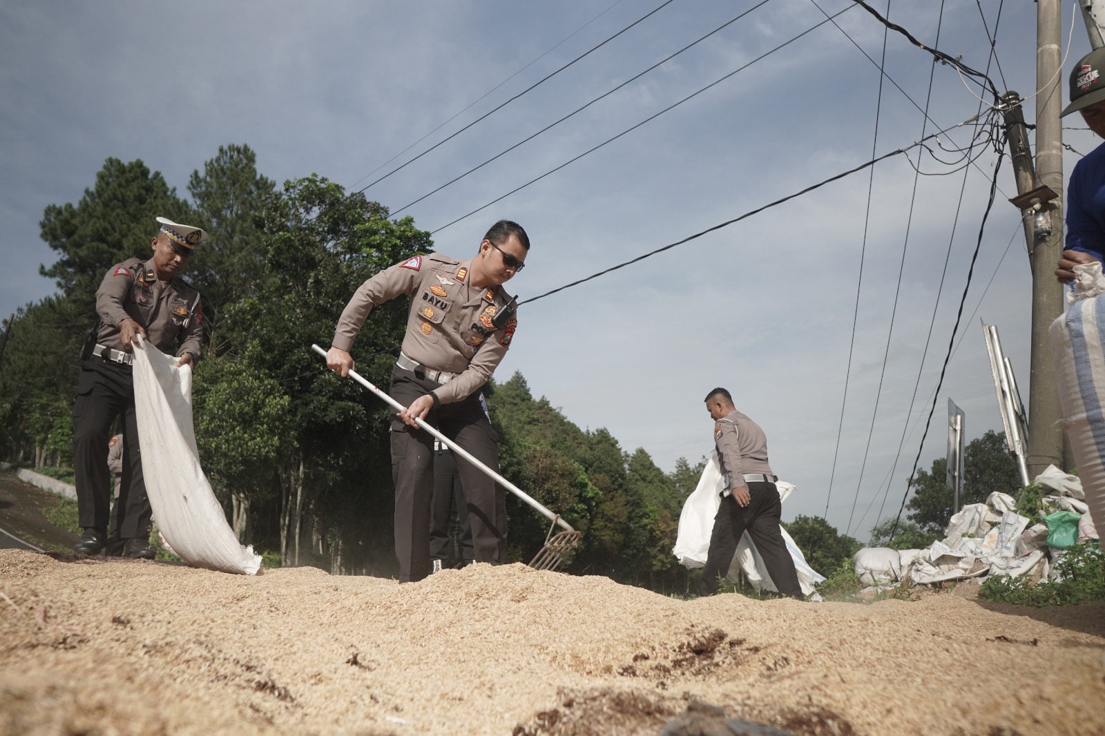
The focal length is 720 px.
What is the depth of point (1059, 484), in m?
5.242
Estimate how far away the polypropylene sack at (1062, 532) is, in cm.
477.0
